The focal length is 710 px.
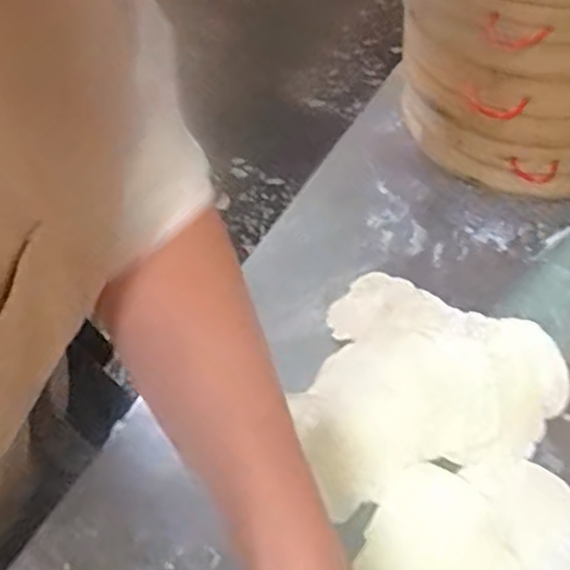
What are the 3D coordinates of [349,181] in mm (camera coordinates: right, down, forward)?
(55, -90, 600)

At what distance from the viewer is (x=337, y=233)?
1.864ft

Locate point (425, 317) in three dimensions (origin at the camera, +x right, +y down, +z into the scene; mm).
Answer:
(98, 19, 507)

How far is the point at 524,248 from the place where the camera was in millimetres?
539

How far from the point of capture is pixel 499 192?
56.8 centimetres

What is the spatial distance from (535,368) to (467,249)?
0.361 ft

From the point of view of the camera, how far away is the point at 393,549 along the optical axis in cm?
42.8

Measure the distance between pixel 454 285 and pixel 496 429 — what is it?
11.3 centimetres

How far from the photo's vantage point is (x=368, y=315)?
1.695 feet

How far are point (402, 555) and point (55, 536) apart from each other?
197 mm

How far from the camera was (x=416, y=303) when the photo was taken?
51.7 cm

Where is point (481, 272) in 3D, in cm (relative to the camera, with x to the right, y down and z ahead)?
(14.5, -1.2, 52.9)

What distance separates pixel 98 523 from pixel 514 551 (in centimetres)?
23.5

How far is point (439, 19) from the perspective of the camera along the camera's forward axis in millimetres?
479

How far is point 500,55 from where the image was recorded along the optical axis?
0.46m

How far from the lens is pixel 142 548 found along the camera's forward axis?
0.44 meters
